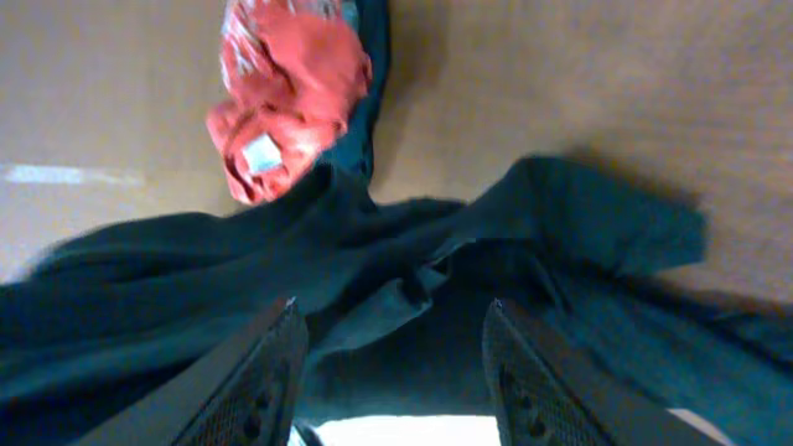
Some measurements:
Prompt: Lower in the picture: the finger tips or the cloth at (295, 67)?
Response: the finger tips

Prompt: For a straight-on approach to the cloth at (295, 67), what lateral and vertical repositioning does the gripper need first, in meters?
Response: 0.096 meters to the left, 0.046 meters up

